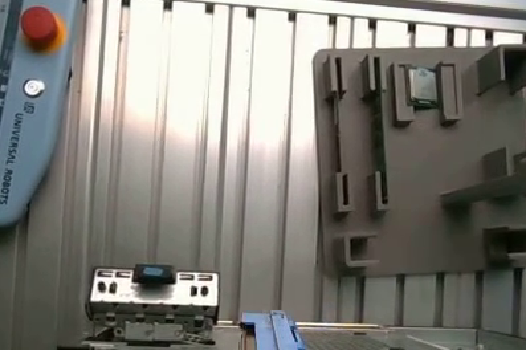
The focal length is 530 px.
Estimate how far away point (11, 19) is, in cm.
45.4
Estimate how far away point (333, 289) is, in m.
0.501
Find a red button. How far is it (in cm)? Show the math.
Pixel: (39, 24)
Edge pixels: (24, 34), (56, 18)
Apparent span = √((56 - 24)² + (34 - 18)²) = 36 px
True span ≈ 3.0 cm
Distance from the camera = focal length × true span / apparent span = 530 × 3.0 / 36 = 44.2 cm
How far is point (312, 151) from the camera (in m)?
0.502
